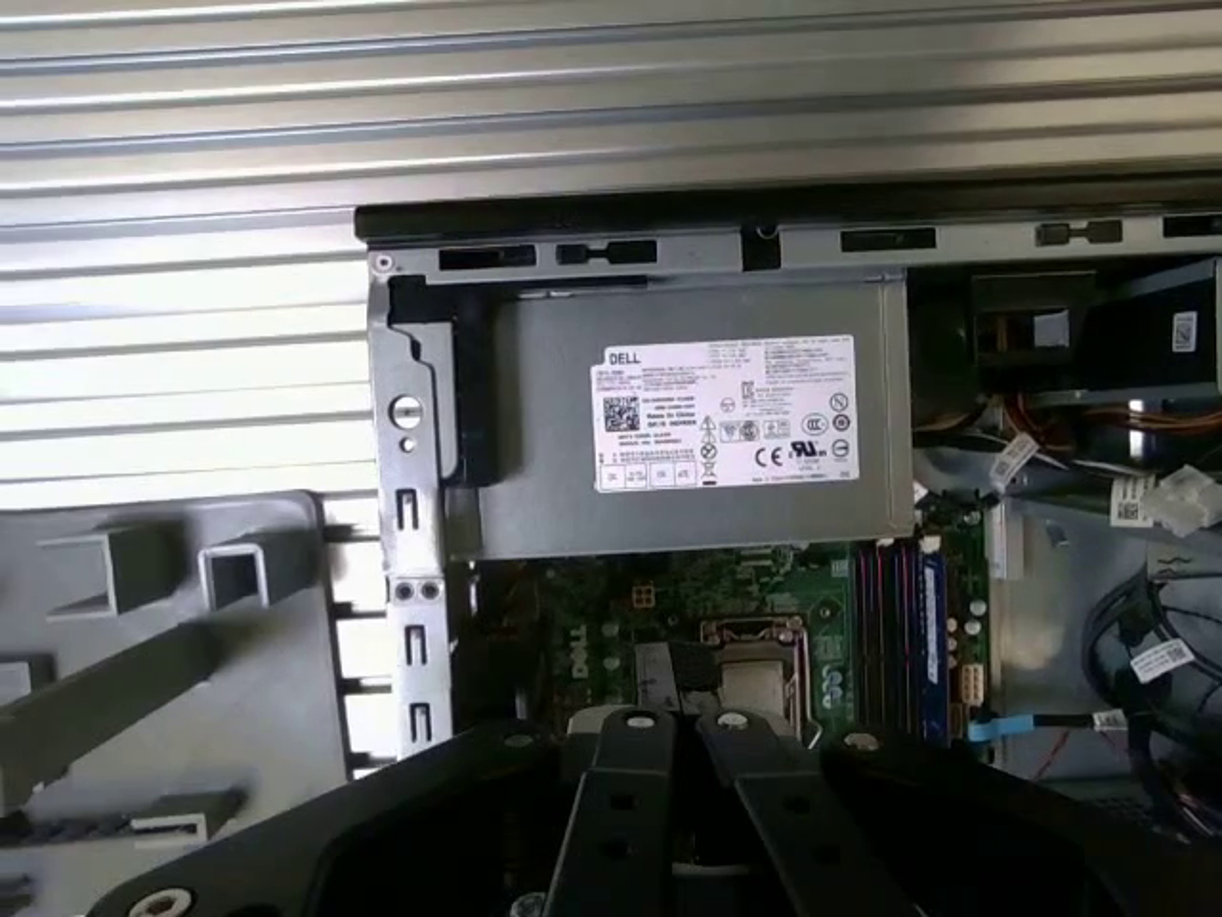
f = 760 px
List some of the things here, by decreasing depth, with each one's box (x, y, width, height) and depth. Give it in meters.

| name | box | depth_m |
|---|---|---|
| black cable | [1081, 571, 65, 136] | 0.383 |
| black cable | [916, 491, 86, 21] | 0.373 |
| green motherboard | [517, 510, 474, 233] | 0.372 |
| black cable | [1115, 671, 107, 89] | 0.366 |
| black cable | [913, 430, 93, 23] | 0.363 |
| blue cable | [968, 714, 69, 29] | 0.355 |
| blue RAM stick | [915, 552, 36, 193] | 0.352 |
| black cable | [1128, 722, 88, 119] | 0.343 |
| white cable connector | [1140, 466, 82, 71] | 0.251 |

